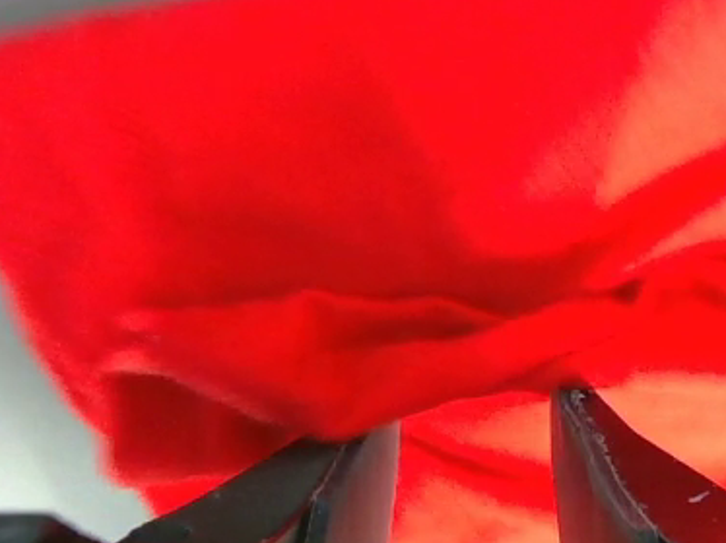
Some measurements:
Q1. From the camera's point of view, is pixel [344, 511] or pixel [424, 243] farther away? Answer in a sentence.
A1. In terms of distance to the camera, between pixel [424, 243] and pixel [344, 511] the larger belongs to pixel [424, 243].

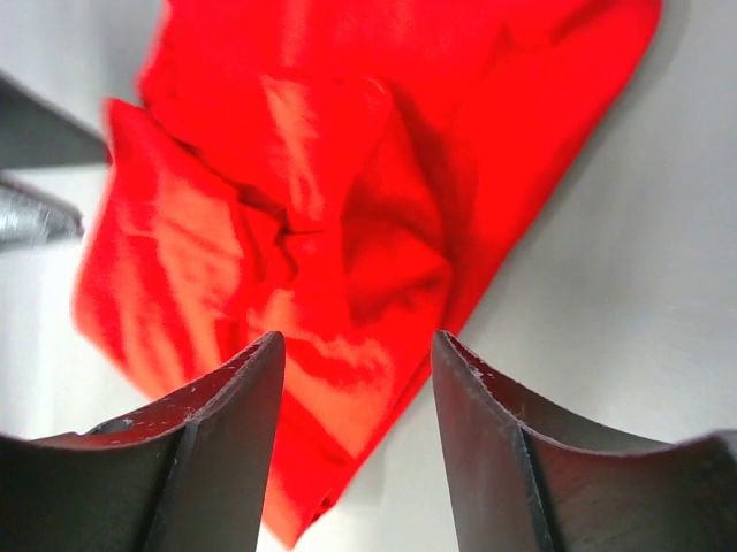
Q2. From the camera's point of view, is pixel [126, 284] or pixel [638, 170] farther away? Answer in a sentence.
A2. In terms of distance to the camera, between pixel [638, 170] and pixel [126, 284] the larger belongs to pixel [126, 284].

